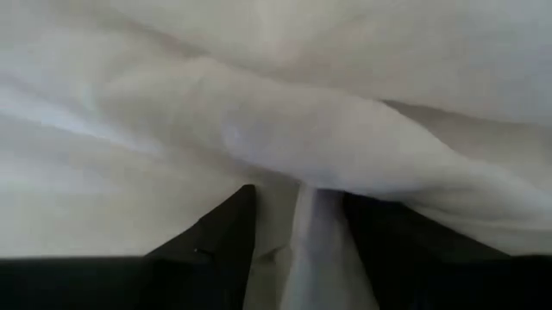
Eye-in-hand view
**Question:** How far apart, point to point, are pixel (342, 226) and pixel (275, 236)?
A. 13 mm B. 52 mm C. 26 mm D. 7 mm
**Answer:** C

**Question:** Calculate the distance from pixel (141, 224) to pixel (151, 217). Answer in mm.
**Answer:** 4 mm

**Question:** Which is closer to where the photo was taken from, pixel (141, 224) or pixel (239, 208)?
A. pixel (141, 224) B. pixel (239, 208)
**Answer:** B

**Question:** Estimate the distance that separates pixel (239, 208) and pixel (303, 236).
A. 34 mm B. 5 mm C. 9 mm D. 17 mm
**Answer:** A

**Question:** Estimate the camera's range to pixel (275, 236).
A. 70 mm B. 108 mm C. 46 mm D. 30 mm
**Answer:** B

